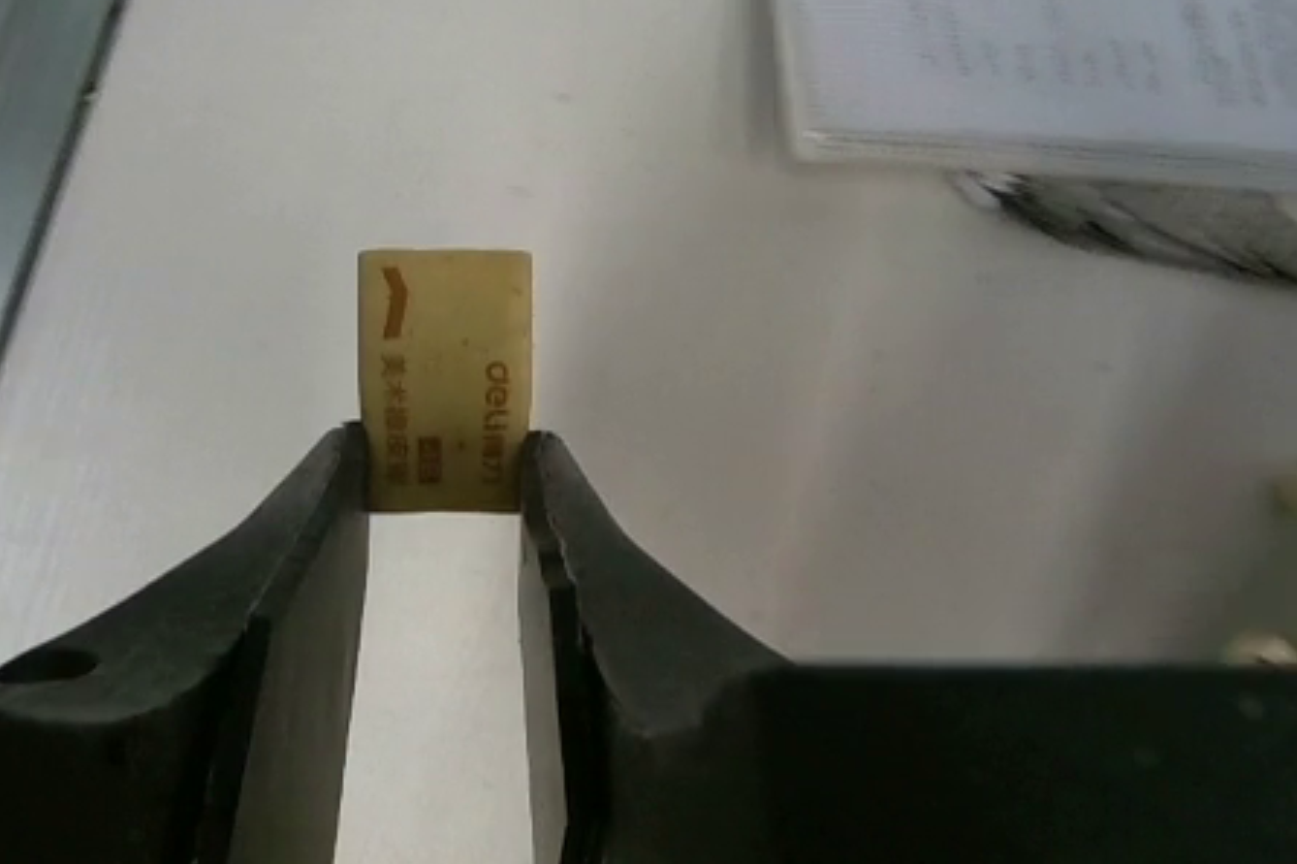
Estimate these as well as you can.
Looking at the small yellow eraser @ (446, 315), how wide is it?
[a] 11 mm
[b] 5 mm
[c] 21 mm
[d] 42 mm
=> [c]
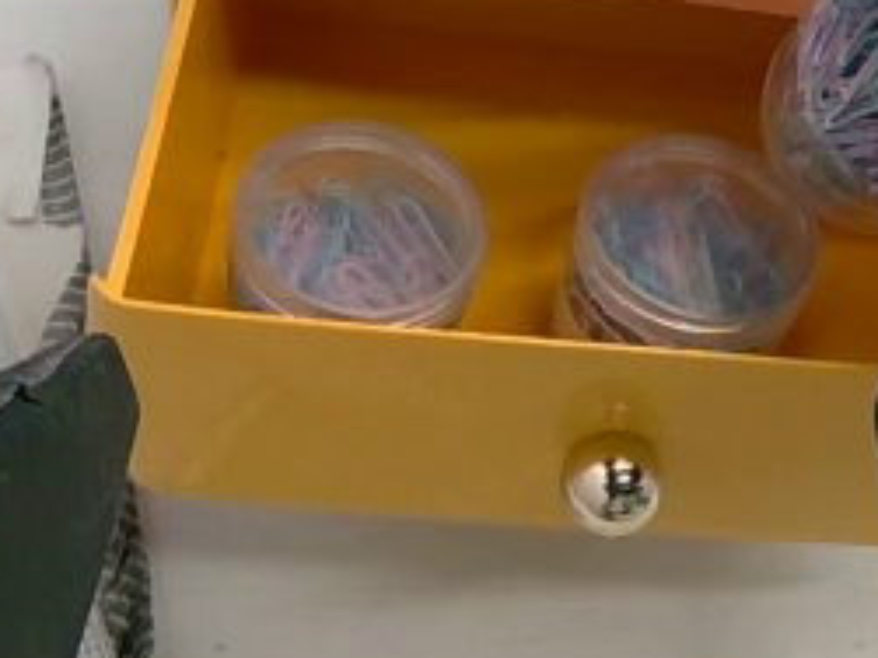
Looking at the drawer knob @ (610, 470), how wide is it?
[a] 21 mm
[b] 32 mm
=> [a]
